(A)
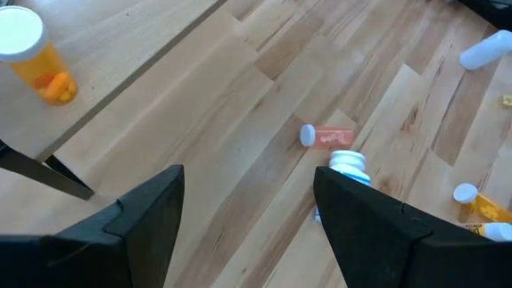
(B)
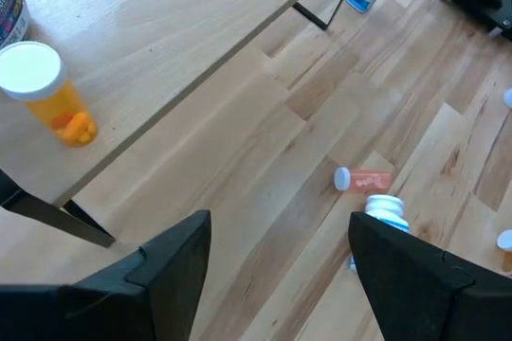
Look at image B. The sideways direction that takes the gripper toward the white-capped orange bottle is left.
